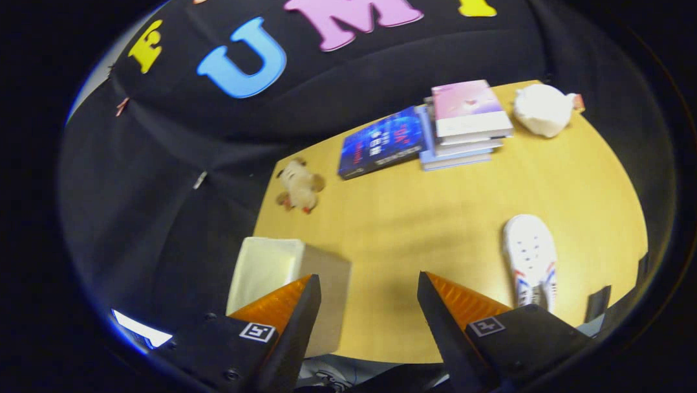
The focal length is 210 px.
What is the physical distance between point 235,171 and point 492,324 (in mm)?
1200

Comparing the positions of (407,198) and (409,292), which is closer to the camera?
(409,292)

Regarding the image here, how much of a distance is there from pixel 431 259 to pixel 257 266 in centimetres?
38.1

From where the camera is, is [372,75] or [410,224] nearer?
[410,224]

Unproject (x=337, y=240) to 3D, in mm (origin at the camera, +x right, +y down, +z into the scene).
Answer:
(-29, 124, 512)

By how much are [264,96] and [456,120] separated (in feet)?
2.213

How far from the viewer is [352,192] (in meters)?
0.575

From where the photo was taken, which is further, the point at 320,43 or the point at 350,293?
the point at 320,43

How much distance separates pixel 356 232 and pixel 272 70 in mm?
663

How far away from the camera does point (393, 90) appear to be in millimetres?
631

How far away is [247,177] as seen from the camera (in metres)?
1.054

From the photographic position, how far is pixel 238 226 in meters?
0.991

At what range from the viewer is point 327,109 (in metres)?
0.730

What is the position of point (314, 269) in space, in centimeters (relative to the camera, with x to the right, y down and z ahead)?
(-6.0, 14.2, 34.3)

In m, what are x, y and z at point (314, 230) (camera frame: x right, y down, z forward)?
(-0.094, 0.106, 0.573)

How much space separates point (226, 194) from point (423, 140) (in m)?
0.997

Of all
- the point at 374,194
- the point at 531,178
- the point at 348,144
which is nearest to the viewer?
the point at 531,178

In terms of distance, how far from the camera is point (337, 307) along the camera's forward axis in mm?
376

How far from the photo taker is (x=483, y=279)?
28.0 cm

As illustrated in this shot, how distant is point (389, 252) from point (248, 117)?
2.625ft

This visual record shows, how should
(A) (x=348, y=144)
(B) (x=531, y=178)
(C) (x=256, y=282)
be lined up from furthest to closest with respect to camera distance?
(A) (x=348, y=144)
(C) (x=256, y=282)
(B) (x=531, y=178)

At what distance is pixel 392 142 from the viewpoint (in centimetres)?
51.0

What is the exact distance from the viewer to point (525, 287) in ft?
0.646
